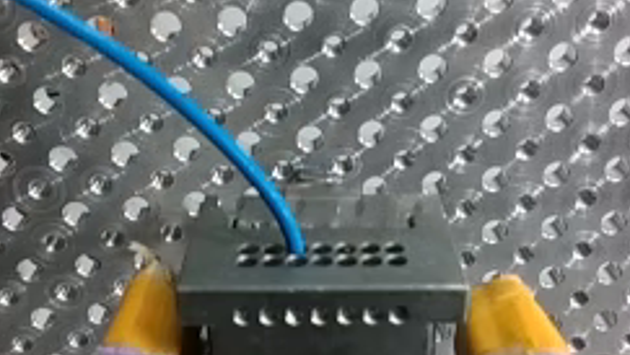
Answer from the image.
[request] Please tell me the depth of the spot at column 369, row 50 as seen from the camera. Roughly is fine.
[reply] It's about 9in away.
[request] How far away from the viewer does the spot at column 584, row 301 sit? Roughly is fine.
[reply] 11in.
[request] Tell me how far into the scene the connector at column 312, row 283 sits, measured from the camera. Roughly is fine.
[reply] The camera is 5in from the connector at column 312, row 283.
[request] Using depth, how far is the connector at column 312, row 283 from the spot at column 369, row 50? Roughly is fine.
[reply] Estimated: 5in.
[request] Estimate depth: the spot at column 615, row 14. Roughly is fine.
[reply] 9in.
